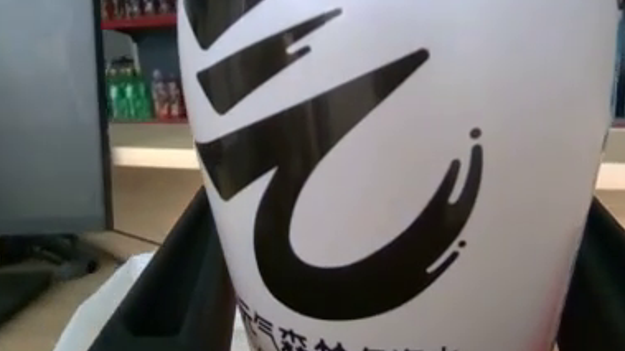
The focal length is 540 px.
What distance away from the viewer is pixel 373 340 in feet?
0.255

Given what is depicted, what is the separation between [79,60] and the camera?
1.662 feet

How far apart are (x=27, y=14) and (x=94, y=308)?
1.032 feet

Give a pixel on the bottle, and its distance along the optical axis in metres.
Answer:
(399,180), 0.067 metres

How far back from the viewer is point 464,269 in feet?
0.236

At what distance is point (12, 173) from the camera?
0.520m

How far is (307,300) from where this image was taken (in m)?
0.078

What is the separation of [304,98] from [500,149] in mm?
25

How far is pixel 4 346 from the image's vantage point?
1.707 feet

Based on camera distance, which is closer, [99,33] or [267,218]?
[267,218]

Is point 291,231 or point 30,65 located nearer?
point 291,231

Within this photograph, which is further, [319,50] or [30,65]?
[30,65]

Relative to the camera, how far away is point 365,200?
69mm

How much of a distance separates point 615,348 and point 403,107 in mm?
49

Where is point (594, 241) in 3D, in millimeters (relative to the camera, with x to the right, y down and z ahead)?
(51, 12, 95)

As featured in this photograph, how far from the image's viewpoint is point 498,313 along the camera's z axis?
7.7 centimetres

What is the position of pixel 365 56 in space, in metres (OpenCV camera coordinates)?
(0.006, -0.014, 0.063)

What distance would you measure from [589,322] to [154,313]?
71mm
